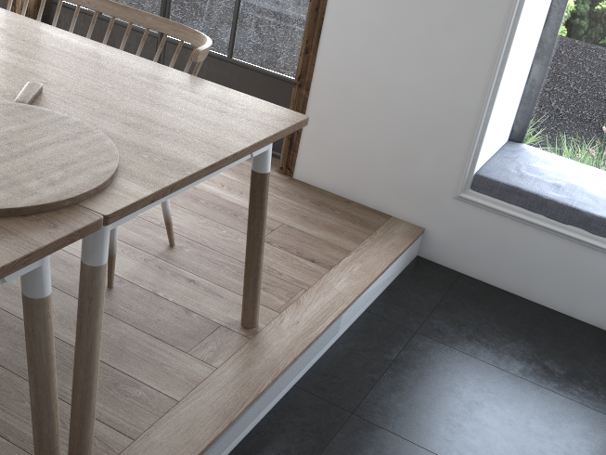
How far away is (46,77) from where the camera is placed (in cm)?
234

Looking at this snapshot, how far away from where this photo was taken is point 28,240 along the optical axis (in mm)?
1547

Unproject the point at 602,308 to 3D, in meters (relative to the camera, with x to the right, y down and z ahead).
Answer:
(1.25, 0.34, 3.42)

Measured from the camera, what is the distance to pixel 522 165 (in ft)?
12.0

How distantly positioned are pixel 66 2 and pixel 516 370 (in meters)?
3.00

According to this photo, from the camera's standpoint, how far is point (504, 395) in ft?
9.55

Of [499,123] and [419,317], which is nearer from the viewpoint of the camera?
[419,317]

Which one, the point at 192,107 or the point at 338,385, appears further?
the point at 338,385

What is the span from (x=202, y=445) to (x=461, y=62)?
192 centimetres

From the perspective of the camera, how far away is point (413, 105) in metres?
3.50

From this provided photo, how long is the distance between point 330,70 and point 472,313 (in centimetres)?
122

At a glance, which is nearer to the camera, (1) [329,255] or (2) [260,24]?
(1) [329,255]

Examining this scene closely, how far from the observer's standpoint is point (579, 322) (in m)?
3.46

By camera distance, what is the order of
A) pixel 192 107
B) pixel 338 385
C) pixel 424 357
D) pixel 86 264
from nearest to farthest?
1. pixel 86 264
2. pixel 192 107
3. pixel 338 385
4. pixel 424 357

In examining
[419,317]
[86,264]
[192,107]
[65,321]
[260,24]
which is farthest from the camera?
[260,24]

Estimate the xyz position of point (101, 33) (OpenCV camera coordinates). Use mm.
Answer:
(-1075, -1030, 4333)

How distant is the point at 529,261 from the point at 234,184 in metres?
1.34

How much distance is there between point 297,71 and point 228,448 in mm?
1885

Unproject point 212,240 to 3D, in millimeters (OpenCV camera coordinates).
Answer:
(-353, 52, 3222)

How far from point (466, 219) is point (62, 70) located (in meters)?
1.88

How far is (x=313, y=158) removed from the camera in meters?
3.82

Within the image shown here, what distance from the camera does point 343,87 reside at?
362 centimetres

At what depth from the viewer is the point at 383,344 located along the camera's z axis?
3051 mm
